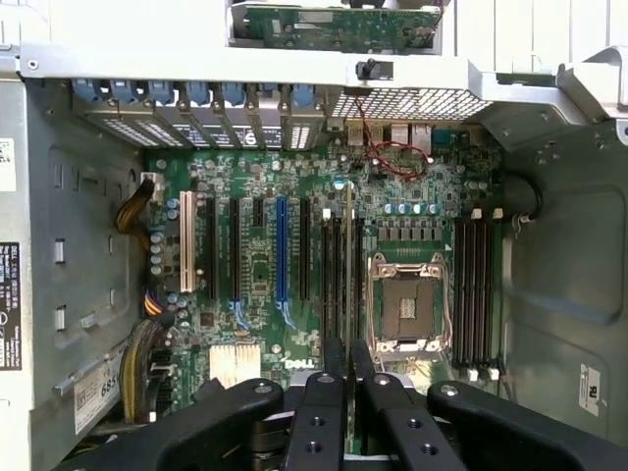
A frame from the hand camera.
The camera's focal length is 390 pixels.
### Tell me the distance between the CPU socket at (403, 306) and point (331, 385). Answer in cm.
approx 27 cm

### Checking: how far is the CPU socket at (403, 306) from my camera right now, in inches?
Roughly 14 in.

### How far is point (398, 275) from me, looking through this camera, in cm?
The camera is 36 cm from point (398, 275).

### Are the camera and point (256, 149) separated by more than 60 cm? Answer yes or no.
No.

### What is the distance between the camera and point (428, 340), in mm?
Somewhere near 363 mm.

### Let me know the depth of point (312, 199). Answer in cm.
About 35 cm from the camera.

